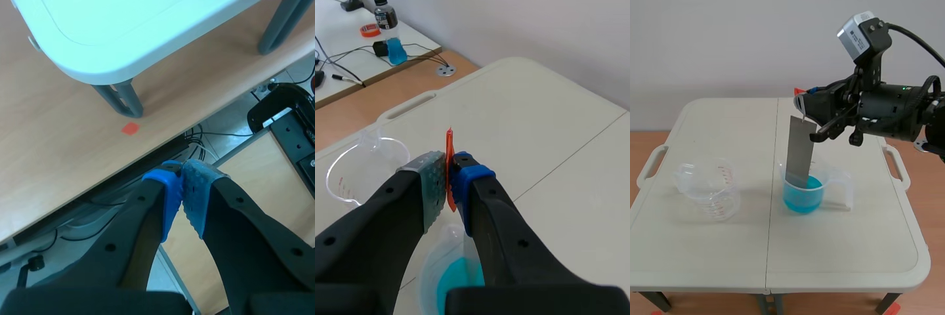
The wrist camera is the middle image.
What's the camera's distance to the side desk at pixel [332, 46]? Roughly is fine. 109 cm.
distance from the side desk at pixel [332, 46] to point [318, 172]? Roughly is fine. 93 cm.
In the actual world, point [470, 176] is how far from point [565, 226]? Roughly is fine. 26 cm.
Estimate how far from the lens point [422, 54] is. Roughly is fine. 100 cm.
Depth check: is point [565, 226] in front of point [558, 52] from the camera's point of view? Yes or no? Yes.
What's the z-distance of point [388, 118] from the camera? Roughly is fine. 46 cm.
Ranking point [570, 144] and point [470, 176] by distance from the camera, which comes out farther? Point [570, 144].
What's the distance to point [318, 172] from the camera position? Roughly is fine. 39 cm.
